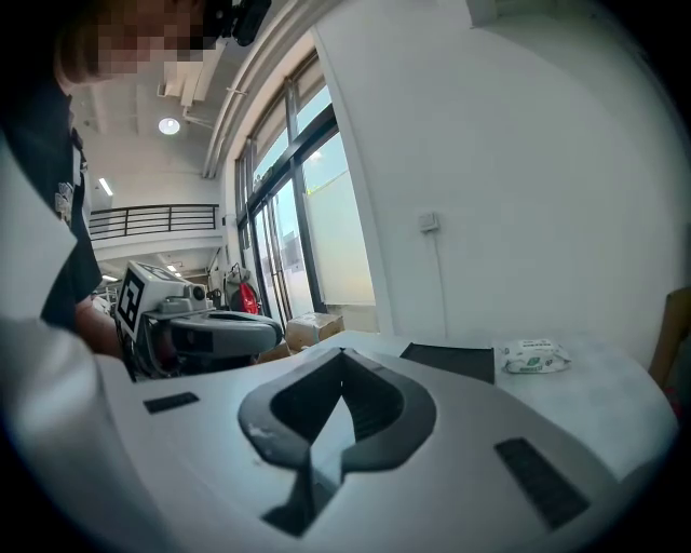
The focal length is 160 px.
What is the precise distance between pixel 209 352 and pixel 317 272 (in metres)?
1.706

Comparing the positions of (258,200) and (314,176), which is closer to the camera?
(314,176)

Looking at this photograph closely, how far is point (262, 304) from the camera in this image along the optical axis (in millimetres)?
2847

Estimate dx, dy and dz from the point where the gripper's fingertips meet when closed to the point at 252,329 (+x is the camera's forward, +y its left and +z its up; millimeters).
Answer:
(17, 72, 4)

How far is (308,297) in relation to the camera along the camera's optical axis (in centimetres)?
196.6

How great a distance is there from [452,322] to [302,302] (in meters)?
1.757

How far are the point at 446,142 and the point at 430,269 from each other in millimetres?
620

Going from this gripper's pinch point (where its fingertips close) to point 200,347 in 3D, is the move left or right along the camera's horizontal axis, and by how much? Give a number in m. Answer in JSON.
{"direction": "left", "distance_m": 0.110}

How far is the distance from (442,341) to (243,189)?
13.951 ft

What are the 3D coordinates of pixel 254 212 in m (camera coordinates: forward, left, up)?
(2.685, 1.685, 1.104)

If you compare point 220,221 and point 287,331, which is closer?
point 287,331

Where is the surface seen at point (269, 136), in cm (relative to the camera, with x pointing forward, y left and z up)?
(223.5, 134.7, 239.4)

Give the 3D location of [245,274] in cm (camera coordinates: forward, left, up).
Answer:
(268.1, 180.7, -5.2)

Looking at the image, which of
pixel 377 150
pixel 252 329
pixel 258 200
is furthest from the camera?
pixel 258 200

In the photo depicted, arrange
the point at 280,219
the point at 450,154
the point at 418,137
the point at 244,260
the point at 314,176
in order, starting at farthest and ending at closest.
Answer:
the point at 244,260 → the point at 280,219 → the point at 314,176 → the point at 418,137 → the point at 450,154

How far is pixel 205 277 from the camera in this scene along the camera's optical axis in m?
4.094

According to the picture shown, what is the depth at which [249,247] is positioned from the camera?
308.9cm

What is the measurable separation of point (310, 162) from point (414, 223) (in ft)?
4.970

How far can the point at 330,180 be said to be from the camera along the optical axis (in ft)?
4.797

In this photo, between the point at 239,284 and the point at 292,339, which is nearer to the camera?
the point at 292,339

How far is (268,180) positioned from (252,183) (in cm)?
109.8

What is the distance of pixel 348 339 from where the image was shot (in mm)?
800

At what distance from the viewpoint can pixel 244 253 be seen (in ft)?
10.906

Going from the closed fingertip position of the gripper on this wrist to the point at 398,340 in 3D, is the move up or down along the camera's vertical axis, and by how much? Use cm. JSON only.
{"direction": "down", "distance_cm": 25.5}

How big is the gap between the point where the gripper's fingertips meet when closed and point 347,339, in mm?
755

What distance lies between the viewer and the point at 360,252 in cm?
138.9

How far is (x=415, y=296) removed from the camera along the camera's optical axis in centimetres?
80.1
